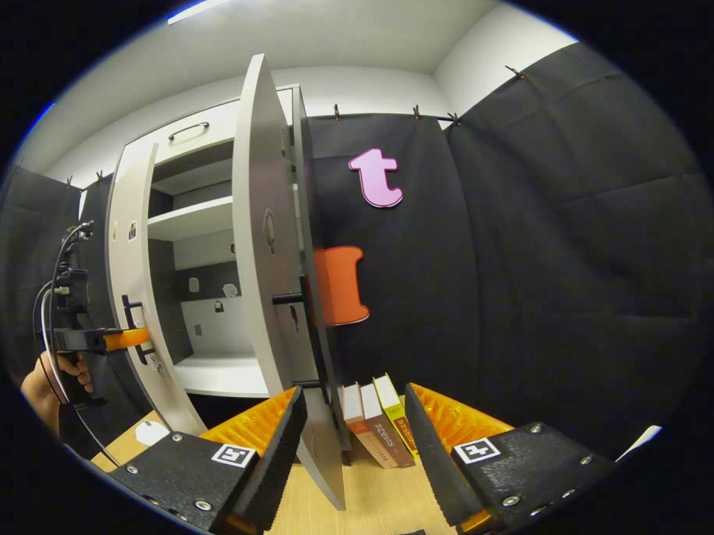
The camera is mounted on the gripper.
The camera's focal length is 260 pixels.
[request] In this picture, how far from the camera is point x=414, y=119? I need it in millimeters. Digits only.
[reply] 418
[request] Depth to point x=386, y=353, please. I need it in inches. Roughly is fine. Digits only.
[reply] 16
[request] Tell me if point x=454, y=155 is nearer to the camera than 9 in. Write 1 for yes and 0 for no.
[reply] 0
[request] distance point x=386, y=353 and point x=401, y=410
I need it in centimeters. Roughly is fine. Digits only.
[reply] 21
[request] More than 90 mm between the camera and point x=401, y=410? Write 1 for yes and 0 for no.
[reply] 1
